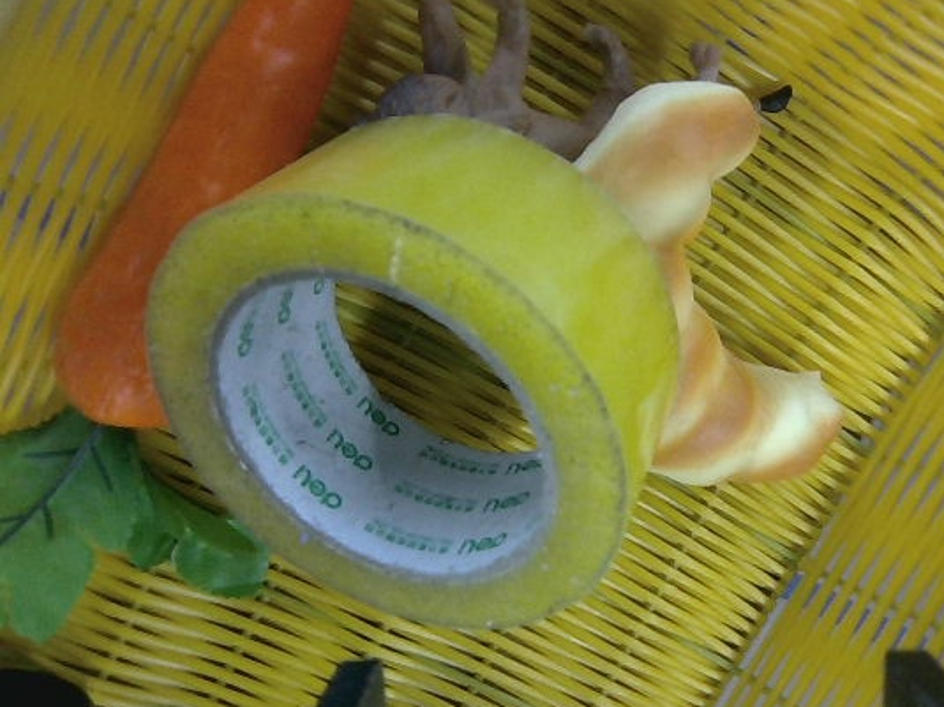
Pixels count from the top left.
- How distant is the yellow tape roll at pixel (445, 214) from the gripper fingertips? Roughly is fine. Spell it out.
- ninety-four millimetres
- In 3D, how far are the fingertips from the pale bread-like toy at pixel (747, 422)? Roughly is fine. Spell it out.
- eighty-eight millimetres
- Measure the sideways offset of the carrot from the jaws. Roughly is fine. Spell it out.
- ninety-one millimetres left
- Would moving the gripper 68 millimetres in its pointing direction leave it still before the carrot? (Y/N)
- N
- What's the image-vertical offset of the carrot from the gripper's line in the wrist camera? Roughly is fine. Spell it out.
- one hundred sixteen millimetres up
